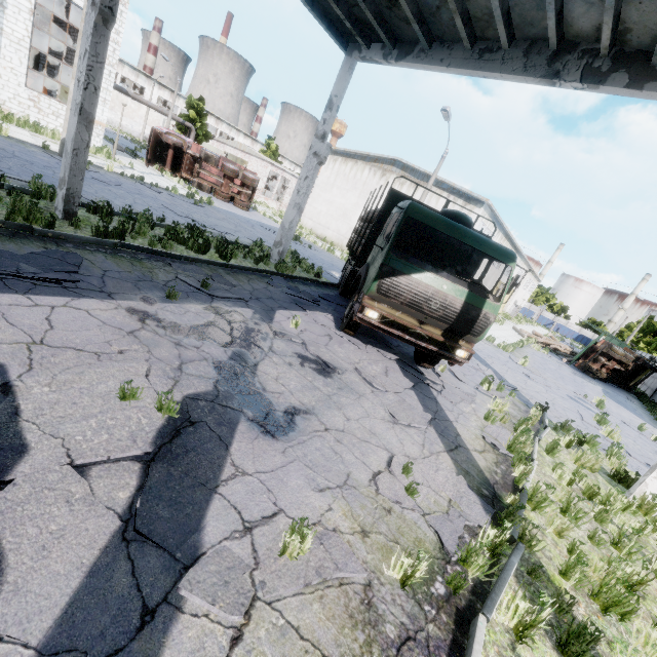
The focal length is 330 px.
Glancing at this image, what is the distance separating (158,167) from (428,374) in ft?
86.5

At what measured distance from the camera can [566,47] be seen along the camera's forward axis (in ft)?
25.2

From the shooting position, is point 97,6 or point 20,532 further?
point 97,6

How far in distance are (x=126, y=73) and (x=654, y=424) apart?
7532 centimetres

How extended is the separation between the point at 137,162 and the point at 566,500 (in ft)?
102

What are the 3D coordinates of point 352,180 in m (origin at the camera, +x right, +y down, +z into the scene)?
(2.25, -13.84, 30.64)

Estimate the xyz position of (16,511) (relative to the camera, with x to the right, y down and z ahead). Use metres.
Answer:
(-2.14, 1.26, 2.25)

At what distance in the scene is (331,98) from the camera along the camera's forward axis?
11.7m

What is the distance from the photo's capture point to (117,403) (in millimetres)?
3467

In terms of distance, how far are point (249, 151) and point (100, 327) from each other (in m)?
42.6

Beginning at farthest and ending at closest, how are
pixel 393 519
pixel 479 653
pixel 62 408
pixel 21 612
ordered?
pixel 393 519, pixel 62 408, pixel 479 653, pixel 21 612

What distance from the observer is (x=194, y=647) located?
2.08 meters

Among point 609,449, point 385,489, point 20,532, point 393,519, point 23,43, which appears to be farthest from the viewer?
point 23,43

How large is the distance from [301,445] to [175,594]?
2097mm

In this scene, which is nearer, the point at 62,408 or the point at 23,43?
the point at 62,408

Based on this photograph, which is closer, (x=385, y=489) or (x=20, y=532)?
(x=20, y=532)

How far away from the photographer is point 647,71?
686cm

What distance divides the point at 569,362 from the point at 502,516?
99.0 feet

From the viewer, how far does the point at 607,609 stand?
379 cm

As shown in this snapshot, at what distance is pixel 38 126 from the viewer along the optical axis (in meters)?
17.1

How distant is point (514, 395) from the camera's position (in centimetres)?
1047

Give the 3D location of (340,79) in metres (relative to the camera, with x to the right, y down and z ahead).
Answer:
(0.41, -8.68, 11.45)

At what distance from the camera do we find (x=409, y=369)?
8.61 meters
